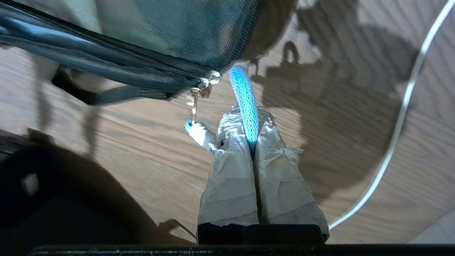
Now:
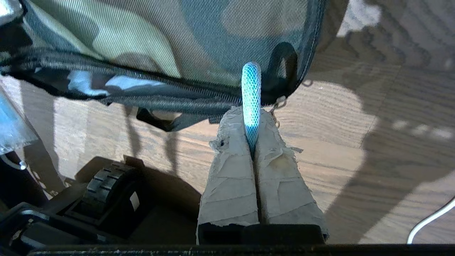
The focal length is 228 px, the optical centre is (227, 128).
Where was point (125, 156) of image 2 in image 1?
[29, 129]
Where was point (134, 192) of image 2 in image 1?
[33, 174]
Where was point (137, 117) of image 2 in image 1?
[53, 82]
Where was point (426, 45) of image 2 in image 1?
[355, 61]
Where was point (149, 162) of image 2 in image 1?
[61, 140]
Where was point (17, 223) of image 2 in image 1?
out of view
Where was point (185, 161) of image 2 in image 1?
[106, 144]
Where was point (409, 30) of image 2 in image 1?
[344, 44]
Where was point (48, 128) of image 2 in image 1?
out of view
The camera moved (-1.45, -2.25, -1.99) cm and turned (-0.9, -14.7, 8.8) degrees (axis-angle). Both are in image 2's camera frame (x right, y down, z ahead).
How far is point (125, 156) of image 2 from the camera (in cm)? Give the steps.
Match in image 1: (29, 129)
Lens distortion: small
With the camera's turn undone = (29, 129) rotated by (0.9, 14.7, -8.8) degrees = (116, 147)
Parallax in x = 116 - 125 = -9 px, too small to triangulate
Estimated depth ≈ 55.3 cm
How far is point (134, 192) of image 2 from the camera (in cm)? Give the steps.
Match in image 1: (33, 174)
Lens distortion: small
With the camera's turn undone = (33, 174) rotated by (0.9, 14.7, -8.8) degrees = (125, 184)
Parallax in x = 125 - 134 = -9 px, too small to triangulate
Estimated depth ≈ 50.9 cm
